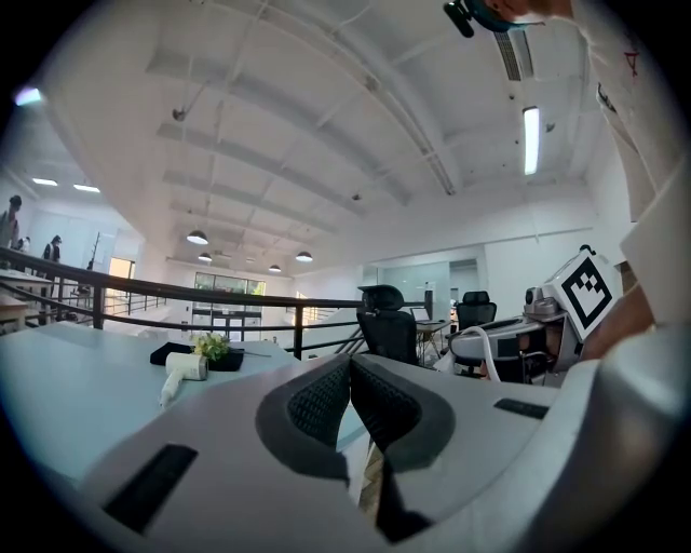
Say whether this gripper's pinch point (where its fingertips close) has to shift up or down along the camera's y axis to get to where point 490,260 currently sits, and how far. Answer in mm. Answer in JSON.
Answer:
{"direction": "up", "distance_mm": 298}

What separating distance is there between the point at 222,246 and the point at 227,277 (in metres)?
1.222

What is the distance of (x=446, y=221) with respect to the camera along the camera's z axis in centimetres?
327.4

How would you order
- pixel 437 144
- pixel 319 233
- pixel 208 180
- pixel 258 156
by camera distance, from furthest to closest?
pixel 319 233 → pixel 208 180 → pixel 258 156 → pixel 437 144

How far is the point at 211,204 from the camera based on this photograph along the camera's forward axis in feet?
12.838

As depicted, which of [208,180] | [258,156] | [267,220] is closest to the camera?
[258,156]

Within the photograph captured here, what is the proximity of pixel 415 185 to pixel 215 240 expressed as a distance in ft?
23.306

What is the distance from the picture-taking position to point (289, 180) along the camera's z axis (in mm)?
3345

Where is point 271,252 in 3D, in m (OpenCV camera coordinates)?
(-3.418, -0.950, 6.895)

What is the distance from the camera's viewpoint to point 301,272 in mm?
7004

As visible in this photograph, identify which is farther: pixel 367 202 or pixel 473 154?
pixel 367 202

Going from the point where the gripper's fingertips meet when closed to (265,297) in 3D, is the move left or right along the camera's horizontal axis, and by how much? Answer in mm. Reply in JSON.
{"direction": "left", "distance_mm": 597}

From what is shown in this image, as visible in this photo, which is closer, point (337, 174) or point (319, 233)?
point (337, 174)

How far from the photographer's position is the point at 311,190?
3739 mm

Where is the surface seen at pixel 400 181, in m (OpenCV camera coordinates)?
(1.222, -2.134, 3.413)

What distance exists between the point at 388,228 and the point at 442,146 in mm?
2533

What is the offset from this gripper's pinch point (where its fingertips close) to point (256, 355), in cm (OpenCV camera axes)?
(-40.6, 30.8, 50.2)

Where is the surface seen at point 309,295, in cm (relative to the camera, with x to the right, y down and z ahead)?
(-161.7, 93.7, 673.4)

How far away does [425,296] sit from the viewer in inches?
135.21

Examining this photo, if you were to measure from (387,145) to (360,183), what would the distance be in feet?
4.206

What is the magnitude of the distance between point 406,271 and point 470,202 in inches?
125.30

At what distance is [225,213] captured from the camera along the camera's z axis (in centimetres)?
448.9

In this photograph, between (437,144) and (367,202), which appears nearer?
(437,144)

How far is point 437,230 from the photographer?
11.192ft

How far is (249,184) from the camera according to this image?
139.74 inches

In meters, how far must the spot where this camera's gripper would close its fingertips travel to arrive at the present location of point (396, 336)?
0.873

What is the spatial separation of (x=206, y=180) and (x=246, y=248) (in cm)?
343.8
